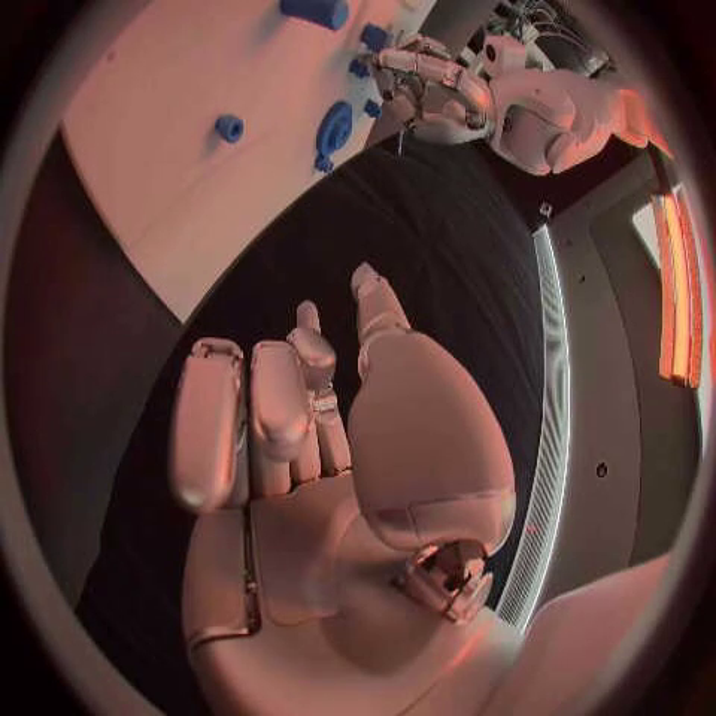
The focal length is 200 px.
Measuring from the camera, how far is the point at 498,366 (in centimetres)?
89.3

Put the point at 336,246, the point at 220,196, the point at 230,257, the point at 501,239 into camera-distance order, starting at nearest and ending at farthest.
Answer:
the point at 220,196
the point at 230,257
the point at 336,246
the point at 501,239

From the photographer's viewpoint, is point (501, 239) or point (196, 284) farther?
point (501, 239)

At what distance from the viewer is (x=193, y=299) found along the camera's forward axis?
163mm

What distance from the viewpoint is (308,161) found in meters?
0.203

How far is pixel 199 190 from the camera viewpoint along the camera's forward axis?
96mm

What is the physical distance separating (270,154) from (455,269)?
0.953 meters

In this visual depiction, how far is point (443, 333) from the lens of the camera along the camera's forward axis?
77.1 centimetres

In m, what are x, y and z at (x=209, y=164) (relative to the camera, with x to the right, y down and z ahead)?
(-0.094, -0.101, 0.087)

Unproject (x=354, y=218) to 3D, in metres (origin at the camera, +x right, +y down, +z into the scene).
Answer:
(0.004, -0.421, 0.690)

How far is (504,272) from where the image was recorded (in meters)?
1.106

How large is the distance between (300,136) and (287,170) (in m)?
0.036

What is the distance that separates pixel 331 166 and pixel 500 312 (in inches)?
45.98

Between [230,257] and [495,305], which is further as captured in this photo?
[495,305]

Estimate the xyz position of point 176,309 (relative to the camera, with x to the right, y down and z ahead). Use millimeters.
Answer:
(-169, -36, 145)

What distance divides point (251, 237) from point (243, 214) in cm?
4.2

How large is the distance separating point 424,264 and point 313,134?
717 millimetres

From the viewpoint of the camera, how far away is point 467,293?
0.875 meters

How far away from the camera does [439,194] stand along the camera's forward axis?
976mm

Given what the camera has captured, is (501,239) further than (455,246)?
Yes

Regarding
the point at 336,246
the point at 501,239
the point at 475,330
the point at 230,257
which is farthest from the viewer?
the point at 501,239

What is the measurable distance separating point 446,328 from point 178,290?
0.848m

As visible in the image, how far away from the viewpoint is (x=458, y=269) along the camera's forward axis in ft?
2.892
